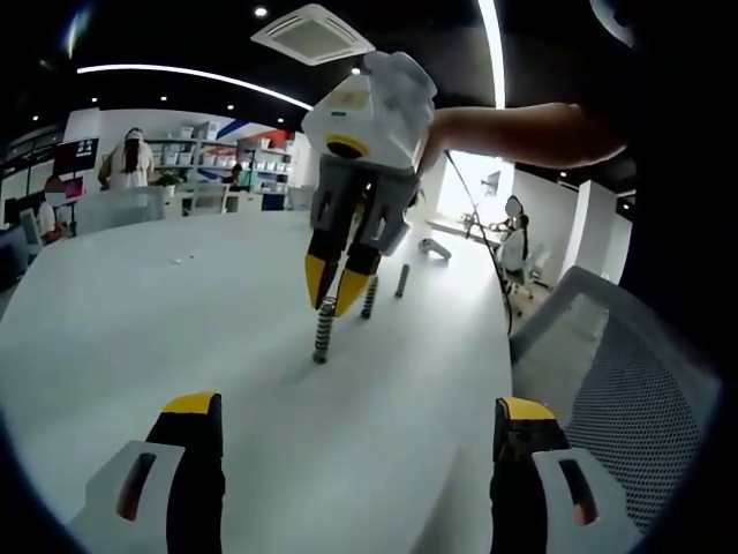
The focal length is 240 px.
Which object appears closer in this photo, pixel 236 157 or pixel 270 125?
pixel 236 157

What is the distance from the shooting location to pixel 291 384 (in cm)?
19.3

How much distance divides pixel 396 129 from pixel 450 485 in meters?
0.230

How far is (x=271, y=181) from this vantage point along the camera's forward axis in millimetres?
5389

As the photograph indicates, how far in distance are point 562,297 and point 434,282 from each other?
307mm

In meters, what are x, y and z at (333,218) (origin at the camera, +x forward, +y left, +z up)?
(0.191, 0.024, 0.055)

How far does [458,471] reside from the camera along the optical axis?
5.20 inches

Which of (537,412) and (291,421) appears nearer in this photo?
(537,412)

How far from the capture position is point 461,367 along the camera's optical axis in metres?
0.260

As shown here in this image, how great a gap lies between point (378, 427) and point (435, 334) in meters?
0.186

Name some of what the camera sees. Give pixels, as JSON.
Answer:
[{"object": "mesh chair", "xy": [646, 381]}]

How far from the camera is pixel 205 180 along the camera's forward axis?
3.941 meters

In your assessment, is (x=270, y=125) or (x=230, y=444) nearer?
(x=230, y=444)

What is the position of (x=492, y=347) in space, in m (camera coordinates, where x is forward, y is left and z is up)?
(0.311, -0.187, -0.087)

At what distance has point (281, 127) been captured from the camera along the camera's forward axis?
5.039m

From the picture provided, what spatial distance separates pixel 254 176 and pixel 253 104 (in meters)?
2.318

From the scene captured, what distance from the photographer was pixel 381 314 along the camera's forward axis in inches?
13.82

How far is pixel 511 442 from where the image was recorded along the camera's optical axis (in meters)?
0.062
